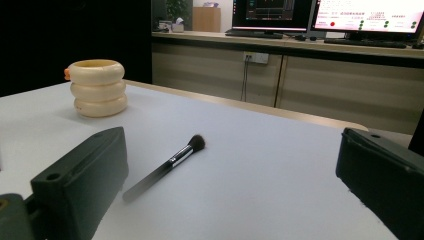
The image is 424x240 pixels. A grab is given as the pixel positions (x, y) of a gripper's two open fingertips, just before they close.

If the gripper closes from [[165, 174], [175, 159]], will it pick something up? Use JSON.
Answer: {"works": false, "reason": "too_narrow"}

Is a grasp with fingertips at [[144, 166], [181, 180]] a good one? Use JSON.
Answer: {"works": true}

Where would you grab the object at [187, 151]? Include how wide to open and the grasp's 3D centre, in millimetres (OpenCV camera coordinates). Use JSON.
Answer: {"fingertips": [[161, 162], [179, 171]], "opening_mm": 34, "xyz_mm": [-55, 63, 292]}

